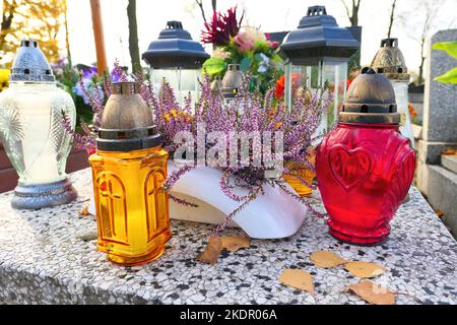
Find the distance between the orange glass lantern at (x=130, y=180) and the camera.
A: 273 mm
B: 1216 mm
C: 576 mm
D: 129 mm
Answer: C
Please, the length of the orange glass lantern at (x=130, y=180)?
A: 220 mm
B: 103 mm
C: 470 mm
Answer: A
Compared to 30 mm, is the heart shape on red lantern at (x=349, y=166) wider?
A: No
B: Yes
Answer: B
